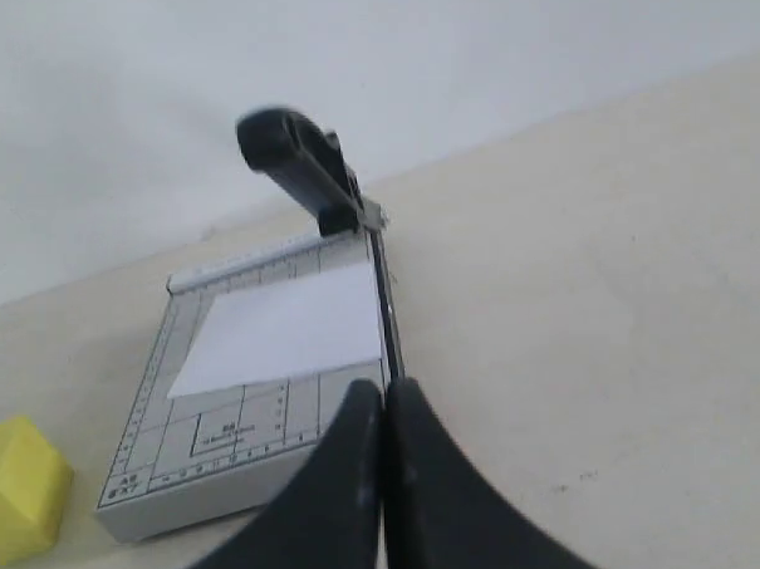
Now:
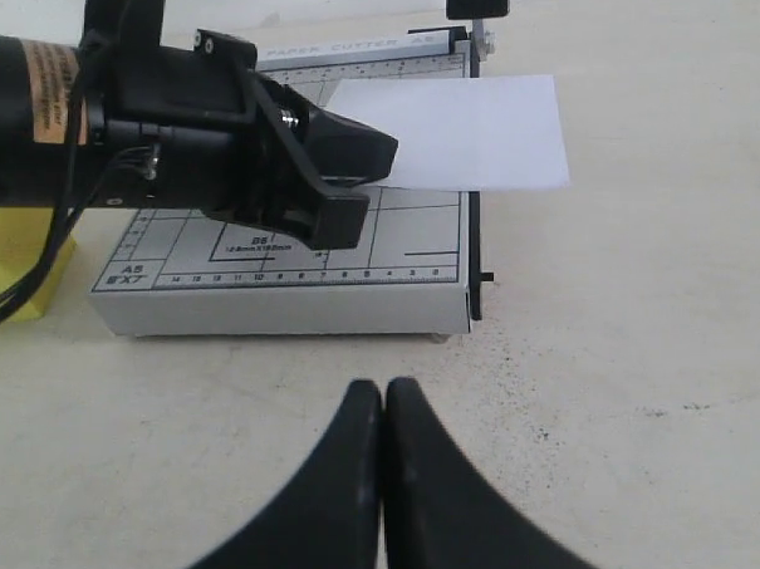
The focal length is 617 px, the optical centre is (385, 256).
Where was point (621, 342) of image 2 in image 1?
[527, 436]
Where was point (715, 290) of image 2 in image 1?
[588, 377]
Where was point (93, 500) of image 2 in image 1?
out of view
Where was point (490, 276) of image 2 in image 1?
hidden
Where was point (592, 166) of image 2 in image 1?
[483, 298]
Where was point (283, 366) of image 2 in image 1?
hidden
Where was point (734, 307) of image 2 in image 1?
[603, 386]
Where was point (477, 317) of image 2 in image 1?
hidden
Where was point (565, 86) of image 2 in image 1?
[452, 237]
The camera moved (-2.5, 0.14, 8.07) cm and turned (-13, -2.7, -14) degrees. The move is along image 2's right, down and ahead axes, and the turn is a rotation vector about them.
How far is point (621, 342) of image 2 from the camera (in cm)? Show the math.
Match in image 1: (527, 436)
Lens distortion: small
With the camera's turn undone = (527, 436) rotated by (13, 2.7, 14) degrees = (521, 325)
Disparity in x = 521 - 621 = -100 px
Pixels from centre = 521 - 385 = 136 px
Depth = (focal length * move right - pixels from centre * move ahead) / disparity = (617 * (-2.5) - 136 * 8.07) / (-100) = (-1542.5 - 1097.52) / (-100) = -2640.02 / (-100) = 26.4 cm
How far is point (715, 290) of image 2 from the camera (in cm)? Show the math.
Match in image 1: (588, 377)
Lens distortion: small
With the camera's turn undone = (588, 377) rotated by (13, 2.7, 14) degrees = (596, 286)
Disparity in x = 596 - 715 = -119 px
Pixels from centre = 596 - 385 = 211 px
Depth = (focal length * move right - pixels from centre * move ahead) / disparity = (617 * (-2.5) - 211 * 8.07) / (-119) = (-1542.5 - 1702.77) / (-119) = -3245.27 / (-119) = 27.3 cm
